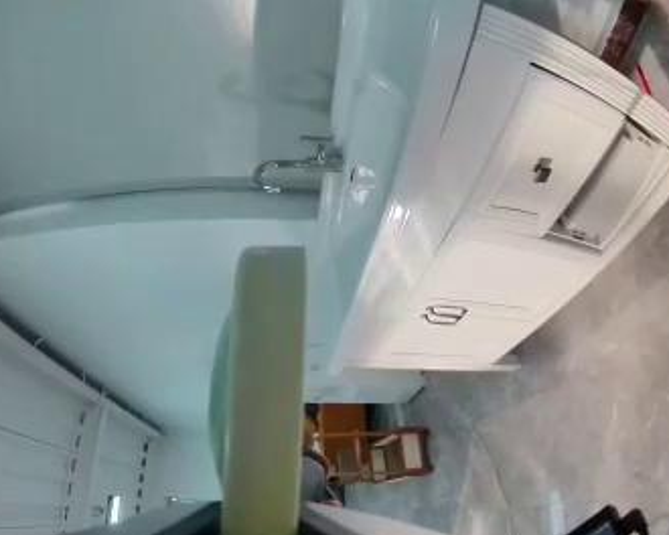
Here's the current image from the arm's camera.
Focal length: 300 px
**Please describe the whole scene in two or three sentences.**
The photo is turned on its side and shows a room with a white cabinet, a glossy basin top and a silver faucet. A pale green object stands out in the foreground, with a grey marbled floor to the right. Some wooden furniture can be seen further back, near the bottom of the picture.

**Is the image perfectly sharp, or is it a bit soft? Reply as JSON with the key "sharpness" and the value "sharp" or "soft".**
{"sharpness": "soft"}

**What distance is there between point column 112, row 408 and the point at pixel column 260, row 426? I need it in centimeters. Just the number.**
351

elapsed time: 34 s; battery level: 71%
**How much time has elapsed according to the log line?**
The elapsed time is 34 seconds.

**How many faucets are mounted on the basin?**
Just one

